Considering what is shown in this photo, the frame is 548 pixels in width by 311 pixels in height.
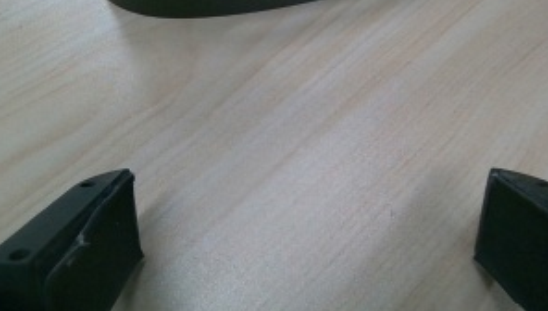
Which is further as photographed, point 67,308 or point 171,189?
point 171,189

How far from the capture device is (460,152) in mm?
120

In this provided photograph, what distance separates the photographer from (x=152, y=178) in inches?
4.59

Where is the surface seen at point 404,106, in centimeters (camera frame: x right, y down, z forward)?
(4.1, -1.5, 12.8)

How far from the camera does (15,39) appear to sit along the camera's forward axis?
14.1 cm

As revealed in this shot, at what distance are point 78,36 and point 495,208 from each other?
14.0 cm

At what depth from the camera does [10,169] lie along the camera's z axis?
11.8cm

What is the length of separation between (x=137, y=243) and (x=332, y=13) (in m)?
0.10

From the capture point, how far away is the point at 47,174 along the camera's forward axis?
0.12 metres

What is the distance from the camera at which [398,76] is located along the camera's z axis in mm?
133

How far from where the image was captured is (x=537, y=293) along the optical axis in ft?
0.24

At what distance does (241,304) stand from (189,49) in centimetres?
8.7

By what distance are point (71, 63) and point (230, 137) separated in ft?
0.21

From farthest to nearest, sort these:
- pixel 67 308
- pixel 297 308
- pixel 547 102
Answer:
pixel 547 102 > pixel 297 308 > pixel 67 308

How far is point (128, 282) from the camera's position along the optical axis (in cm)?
9.9

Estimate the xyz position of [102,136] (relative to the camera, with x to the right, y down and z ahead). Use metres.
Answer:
(-0.053, -0.006, 0.123)

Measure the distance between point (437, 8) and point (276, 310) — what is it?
4.75 inches

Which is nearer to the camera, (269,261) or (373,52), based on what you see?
(269,261)

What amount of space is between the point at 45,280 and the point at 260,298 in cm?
5.5

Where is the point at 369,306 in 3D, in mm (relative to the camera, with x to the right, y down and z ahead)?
(24, 38, 100)

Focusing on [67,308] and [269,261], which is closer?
[67,308]

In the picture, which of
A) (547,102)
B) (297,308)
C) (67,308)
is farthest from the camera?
(547,102)

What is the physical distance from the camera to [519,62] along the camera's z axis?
0.14 metres
